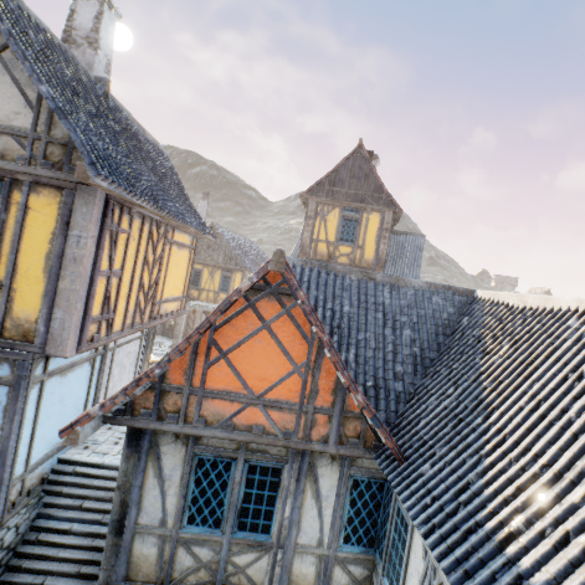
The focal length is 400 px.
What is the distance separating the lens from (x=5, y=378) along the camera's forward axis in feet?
23.7

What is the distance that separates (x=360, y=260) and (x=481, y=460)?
1442 centimetres

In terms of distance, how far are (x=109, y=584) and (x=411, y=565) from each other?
5052 mm

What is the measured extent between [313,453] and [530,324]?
4.28m

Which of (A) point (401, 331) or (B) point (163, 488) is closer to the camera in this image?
(B) point (163, 488)

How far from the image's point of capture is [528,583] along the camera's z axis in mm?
3264

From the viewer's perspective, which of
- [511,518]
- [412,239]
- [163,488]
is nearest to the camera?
[511,518]

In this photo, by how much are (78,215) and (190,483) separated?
502 cm

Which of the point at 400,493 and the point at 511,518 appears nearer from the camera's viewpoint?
the point at 511,518

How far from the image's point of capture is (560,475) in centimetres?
383

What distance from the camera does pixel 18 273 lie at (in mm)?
7223

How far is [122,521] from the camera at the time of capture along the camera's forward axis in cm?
715

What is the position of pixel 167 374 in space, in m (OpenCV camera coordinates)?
(-1.94, 1.27, 6.52)

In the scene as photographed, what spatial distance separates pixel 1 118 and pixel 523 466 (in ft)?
30.7

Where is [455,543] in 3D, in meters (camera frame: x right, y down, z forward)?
(1.66, 2.53, 4.05)

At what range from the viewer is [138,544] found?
7.17m

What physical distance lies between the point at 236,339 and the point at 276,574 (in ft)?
13.9

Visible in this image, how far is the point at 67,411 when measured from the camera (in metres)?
9.01

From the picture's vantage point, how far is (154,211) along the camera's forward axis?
8891mm

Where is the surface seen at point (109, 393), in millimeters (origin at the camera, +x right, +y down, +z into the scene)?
(-4783, 2629, 11143)

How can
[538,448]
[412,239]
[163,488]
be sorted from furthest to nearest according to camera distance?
[412,239]
[163,488]
[538,448]

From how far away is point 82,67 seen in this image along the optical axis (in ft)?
30.6
